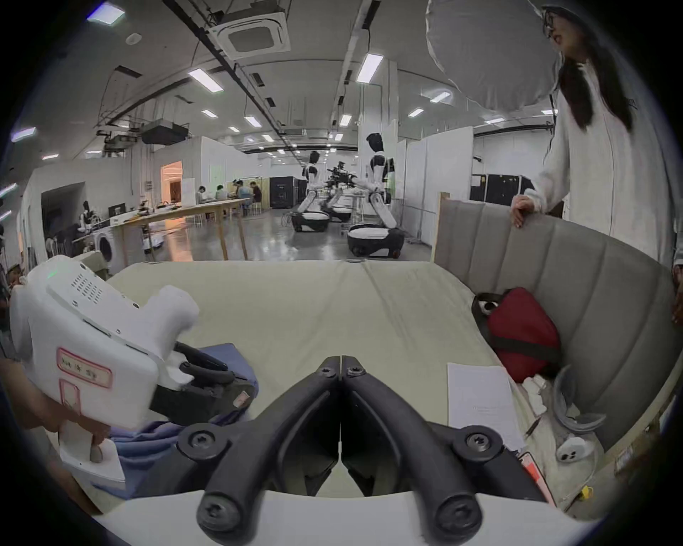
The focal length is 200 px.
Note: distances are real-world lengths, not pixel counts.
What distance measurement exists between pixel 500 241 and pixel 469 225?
194 mm

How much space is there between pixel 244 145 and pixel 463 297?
357.54 inches

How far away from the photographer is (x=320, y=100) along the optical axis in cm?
593.3

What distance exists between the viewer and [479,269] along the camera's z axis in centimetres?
63.5

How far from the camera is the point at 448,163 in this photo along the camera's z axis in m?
2.244

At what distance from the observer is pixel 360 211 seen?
4623mm

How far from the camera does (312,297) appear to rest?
66.1 cm

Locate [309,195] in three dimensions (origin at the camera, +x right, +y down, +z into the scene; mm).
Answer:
(-607, -1469, 3606)

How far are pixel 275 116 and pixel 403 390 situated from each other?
961.0 centimetres

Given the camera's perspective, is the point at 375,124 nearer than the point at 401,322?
No

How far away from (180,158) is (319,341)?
817.8 cm

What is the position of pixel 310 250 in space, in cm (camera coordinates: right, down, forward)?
(-44.4, -31.4, 281.7)

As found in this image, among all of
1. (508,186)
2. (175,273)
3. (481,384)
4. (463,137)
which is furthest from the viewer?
(508,186)

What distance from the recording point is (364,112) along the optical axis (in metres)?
4.598

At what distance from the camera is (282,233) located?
3820mm

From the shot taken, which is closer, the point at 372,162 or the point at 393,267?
the point at 393,267

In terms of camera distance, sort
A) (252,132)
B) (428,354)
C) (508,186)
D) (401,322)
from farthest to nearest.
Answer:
(252,132) → (508,186) → (401,322) → (428,354)

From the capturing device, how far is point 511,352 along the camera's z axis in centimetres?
33.2

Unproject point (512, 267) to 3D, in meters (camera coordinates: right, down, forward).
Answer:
(0.518, -0.017, 0.471)

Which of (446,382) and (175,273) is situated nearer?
(446,382)

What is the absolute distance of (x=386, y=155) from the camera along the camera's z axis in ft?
7.268

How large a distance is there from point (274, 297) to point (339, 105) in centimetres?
796.4

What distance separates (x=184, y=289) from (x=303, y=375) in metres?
0.660
